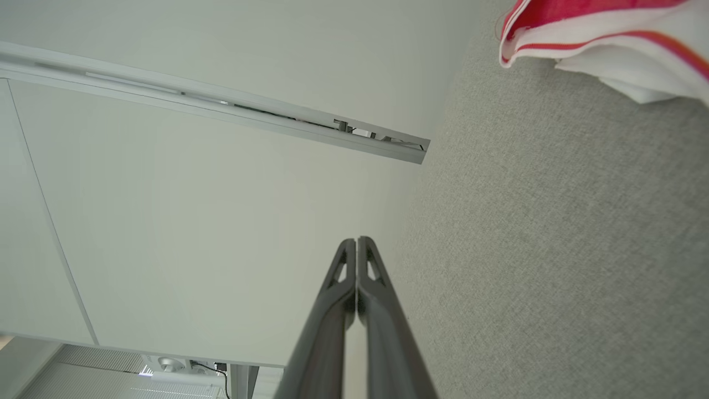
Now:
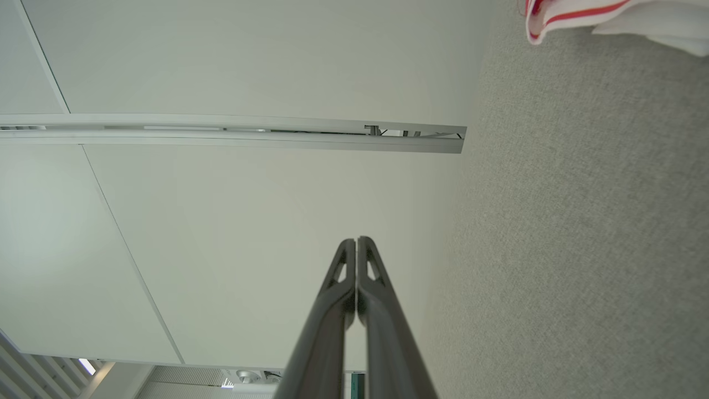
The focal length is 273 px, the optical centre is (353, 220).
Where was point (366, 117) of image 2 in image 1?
[337, 111]
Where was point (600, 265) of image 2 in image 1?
[530, 277]
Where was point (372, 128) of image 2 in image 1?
[341, 124]
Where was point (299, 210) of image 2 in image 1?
[253, 195]
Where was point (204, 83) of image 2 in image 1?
[166, 40]
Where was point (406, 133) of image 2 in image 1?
[374, 135]
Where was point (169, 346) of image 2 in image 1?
[82, 323]
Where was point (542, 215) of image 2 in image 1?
[487, 228]
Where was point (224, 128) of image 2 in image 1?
[182, 93]
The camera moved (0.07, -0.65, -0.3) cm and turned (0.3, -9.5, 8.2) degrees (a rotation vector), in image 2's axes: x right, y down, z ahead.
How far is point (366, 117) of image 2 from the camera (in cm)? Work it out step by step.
In image 1: (337, 111)
Lens distortion: small
Corrected for the turn = (337, 111) rotated by (-0.3, 9.5, -8.2) degrees = (367, 113)
Parallax in y = 113 - 117 = -4 px, too small to triangulate
Depth by eye ~ 66.2 cm
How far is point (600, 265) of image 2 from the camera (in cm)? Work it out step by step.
In image 1: (530, 277)
Lens distortion: too large to triangulate
Depth by eye ~ 14.5 cm
